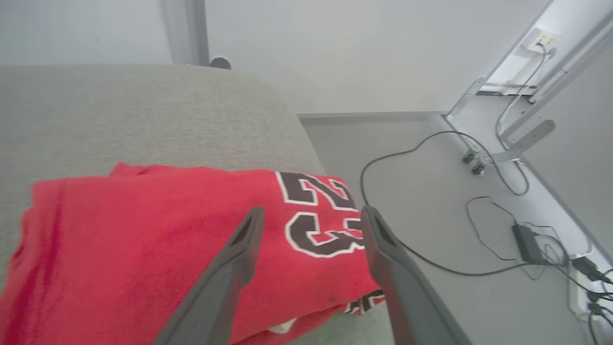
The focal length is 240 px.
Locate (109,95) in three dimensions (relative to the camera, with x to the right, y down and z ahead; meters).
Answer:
(-0.223, -0.087, 0.259)

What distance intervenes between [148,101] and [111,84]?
5.2 cm

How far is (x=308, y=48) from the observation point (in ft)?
1.851

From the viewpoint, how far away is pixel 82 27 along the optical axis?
0.356 metres

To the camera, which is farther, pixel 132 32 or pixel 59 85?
pixel 132 32

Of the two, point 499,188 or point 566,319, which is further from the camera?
point 499,188

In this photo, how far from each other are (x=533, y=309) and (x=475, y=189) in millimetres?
323

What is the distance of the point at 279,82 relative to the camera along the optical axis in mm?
611

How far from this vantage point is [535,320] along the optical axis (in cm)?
49.3

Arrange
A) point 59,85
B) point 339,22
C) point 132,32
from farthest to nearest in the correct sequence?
point 339,22 > point 132,32 > point 59,85

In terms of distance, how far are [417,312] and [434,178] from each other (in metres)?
0.723

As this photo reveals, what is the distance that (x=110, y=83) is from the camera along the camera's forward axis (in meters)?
0.273

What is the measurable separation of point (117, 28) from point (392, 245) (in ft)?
1.739

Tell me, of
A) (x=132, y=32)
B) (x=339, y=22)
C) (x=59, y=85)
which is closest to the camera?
(x=59, y=85)

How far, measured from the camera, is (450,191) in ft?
2.196

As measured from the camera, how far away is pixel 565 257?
1.981 feet

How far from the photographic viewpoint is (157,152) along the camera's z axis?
0.226 metres

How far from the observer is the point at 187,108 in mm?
281

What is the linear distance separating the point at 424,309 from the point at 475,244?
65.9 cm

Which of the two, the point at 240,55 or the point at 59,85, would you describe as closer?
the point at 59,85

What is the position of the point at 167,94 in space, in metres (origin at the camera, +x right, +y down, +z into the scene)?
(-0.172, -0.096, 0.288)

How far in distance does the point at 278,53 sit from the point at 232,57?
0.106 metres

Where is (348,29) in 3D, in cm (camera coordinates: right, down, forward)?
(10.1, -34.1, 56.3)
